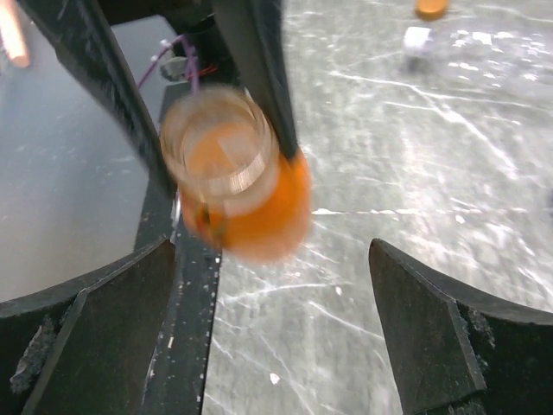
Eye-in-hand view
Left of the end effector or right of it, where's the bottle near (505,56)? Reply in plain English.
Relative to my fingers, the bottle near (505,56) is on my right.
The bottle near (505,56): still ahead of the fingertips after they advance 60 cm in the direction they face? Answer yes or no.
no
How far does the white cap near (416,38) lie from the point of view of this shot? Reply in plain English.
Judging by eye, the white cap near (416,38) is 38.3 cm from the camera.
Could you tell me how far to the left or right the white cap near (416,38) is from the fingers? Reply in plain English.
Relative to the jaws, the side-to-side position of the white cap near (416,38) is 15.4 cm to the right.
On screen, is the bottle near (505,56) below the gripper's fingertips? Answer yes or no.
No.
